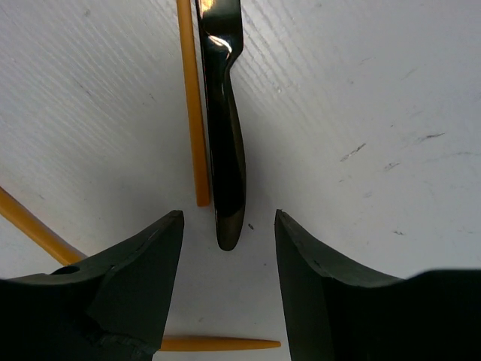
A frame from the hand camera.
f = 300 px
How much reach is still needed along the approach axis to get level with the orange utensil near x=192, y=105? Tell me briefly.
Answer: Looks like 3.4 centimetres.
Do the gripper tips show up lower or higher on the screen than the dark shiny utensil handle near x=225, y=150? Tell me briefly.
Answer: In the photo, the gripper tips appear lower than the dark shiny utensil handle near x=225, y=150.
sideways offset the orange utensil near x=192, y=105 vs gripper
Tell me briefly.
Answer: Around 1.7 centimetres to the left.
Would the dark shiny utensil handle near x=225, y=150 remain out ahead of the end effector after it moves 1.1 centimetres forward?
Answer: yes
